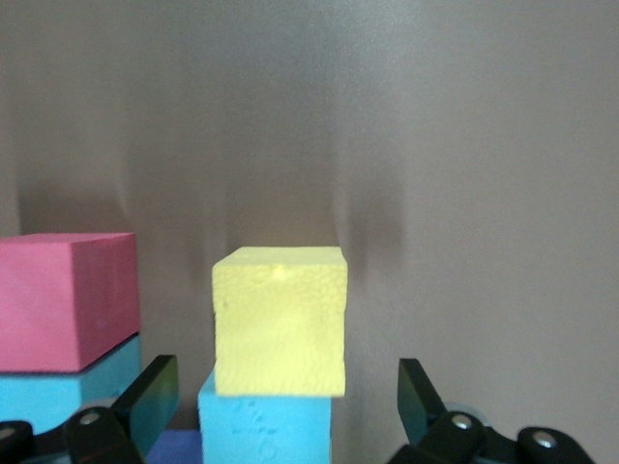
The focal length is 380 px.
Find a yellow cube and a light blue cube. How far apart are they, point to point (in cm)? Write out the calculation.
Yellow cube: at (280, 319), depth ≈ 16.0 cm
Light blue cube: at (266, 425), depth ≈ 16.9 cm
Gap across the image ≈ 5.1 cm
Depth gap = 16.9 - 16.0 = 0.9 cm
Total distance = √(gap across the image² + depth gap²) = √(5.1² + 0.9²) = 5.2 cm
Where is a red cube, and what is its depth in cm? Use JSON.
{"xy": [66, 300], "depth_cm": 16.6}
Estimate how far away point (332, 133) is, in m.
0.216
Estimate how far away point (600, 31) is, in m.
0.209
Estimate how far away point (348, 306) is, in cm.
22.5
